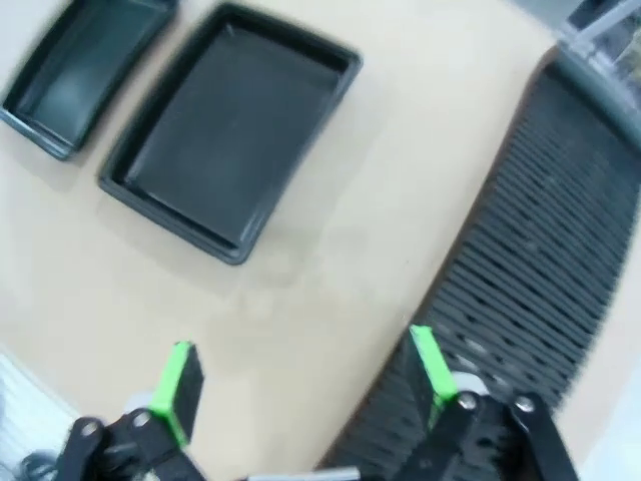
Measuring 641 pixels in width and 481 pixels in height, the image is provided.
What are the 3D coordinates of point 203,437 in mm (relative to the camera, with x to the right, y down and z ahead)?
(-99, 159, 266)

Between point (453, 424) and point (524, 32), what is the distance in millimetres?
408

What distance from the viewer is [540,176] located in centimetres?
27.4

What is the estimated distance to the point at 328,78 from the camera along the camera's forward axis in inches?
11.04

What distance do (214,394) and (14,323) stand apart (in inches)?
8.50

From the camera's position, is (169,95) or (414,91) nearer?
(169,95)

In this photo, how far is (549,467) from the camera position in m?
0.07

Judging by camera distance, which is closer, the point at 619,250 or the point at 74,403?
the point at 74,403

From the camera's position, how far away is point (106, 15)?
0.27 metres

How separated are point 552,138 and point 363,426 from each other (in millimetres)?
298

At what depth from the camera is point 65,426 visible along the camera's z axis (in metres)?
0.26

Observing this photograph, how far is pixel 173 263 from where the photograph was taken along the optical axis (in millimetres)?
269

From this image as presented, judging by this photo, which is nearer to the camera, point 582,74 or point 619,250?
point 582,74

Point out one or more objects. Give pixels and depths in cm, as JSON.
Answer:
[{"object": "ribbed rack", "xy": [521, 252], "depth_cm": 26.9}]

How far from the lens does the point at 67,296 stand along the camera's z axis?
0.856ft

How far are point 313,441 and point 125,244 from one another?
0.22 meters

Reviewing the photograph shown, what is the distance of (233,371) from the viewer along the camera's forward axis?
0.884 ft

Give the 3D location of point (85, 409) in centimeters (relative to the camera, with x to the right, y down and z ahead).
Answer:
(-21.6, 14.7, 25.9)
